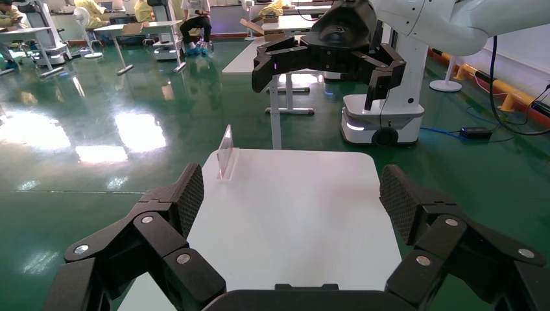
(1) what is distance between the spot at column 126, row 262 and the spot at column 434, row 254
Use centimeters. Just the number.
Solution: 10.4
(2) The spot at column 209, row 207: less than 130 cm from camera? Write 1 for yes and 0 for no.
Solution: 1
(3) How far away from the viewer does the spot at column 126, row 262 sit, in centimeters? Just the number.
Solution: 10.0
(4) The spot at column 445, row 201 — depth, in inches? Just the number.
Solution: 4.7
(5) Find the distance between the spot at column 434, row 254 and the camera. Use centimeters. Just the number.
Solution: 8.7
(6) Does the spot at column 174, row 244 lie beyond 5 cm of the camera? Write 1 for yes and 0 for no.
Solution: 1
